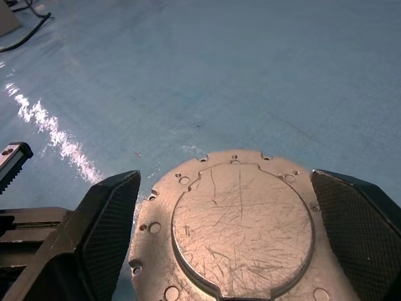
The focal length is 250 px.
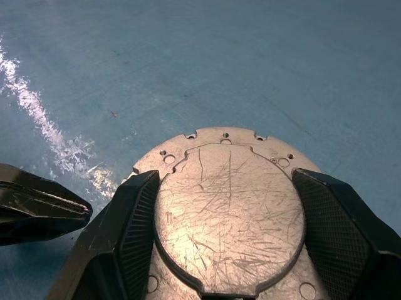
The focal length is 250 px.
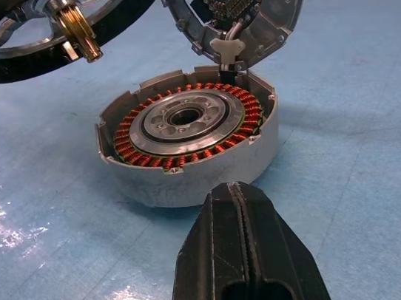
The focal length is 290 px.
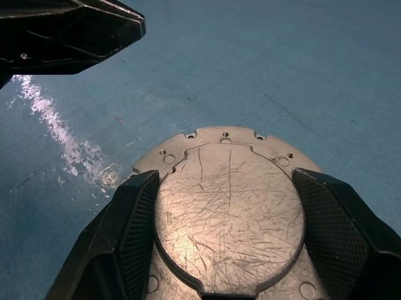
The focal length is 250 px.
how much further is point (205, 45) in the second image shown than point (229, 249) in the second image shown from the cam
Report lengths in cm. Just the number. 18.3
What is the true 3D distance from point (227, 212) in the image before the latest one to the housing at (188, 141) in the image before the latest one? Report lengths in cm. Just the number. 7.3
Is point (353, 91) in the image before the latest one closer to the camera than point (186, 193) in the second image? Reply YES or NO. NO
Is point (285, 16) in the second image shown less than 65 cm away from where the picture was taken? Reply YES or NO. YES
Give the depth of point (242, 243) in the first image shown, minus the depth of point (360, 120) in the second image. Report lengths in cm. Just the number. -10.4
